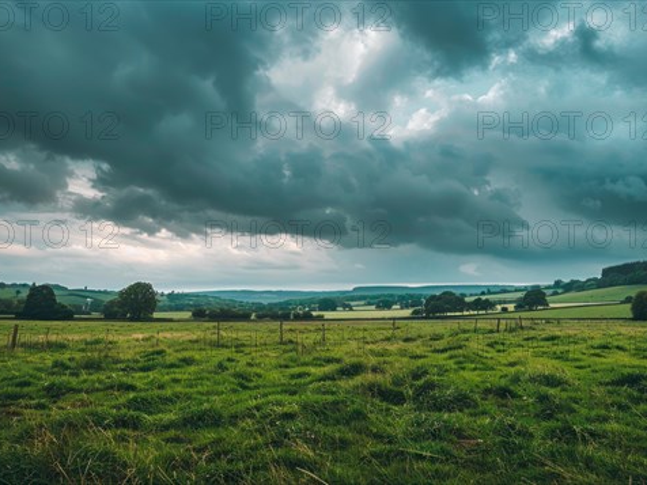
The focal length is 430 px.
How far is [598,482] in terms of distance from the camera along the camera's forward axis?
19.3 feet

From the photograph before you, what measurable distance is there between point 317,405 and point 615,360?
16174mm

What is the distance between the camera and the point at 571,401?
11.8 metres

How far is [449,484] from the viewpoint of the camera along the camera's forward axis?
250 inches

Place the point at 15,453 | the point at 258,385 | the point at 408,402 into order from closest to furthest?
1. the point at 15,453
2. the point at 408,402
3. the point at 258,385

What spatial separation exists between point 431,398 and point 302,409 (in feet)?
12.2

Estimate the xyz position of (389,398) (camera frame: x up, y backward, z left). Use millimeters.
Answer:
(-4519, -12199, -1908)

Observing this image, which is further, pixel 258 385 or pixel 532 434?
pixel 258 385

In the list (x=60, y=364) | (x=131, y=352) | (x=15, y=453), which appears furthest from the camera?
(x=131, y=352)

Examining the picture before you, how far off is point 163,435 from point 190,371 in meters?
8.31

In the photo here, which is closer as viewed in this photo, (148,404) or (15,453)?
(15,453)

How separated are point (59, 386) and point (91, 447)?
8840mm

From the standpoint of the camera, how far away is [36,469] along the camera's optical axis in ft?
21.0

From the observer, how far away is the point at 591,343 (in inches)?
1007

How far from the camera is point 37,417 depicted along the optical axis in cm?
1035

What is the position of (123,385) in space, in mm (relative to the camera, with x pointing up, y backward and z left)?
(-4793, -14485, 6687)

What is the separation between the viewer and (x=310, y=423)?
947 centimetres

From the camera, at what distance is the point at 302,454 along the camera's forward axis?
7.55 meters

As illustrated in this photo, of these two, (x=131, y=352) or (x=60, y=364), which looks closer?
(x=60, y=364)

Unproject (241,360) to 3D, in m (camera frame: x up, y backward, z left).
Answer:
(-5.46, -19.72, 3.76)

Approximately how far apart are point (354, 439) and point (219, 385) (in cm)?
719

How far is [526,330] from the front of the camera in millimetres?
37422

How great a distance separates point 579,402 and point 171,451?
1076 cm
